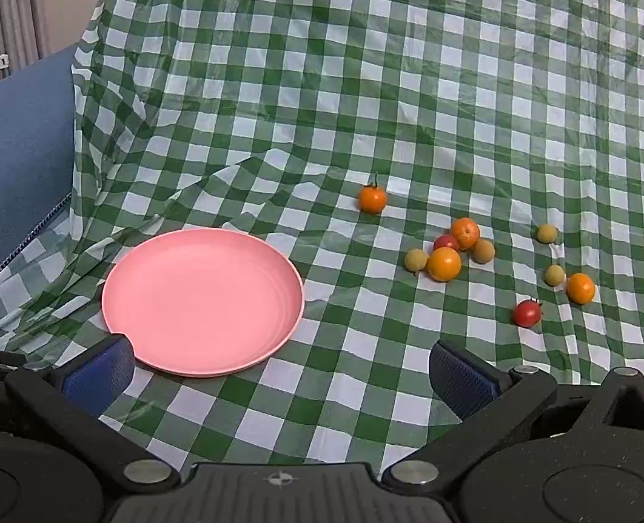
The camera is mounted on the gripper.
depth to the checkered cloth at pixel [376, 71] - 64.5 cm
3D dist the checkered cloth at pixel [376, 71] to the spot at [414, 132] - 11.1 cm
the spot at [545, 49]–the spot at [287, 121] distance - 44.6 cm
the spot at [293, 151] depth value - 66.6 cm
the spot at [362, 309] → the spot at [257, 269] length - 12.0 cm
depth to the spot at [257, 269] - 48.5 cm
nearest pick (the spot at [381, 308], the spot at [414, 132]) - The spot at [381, 308]
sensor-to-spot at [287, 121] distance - 67.2 cm
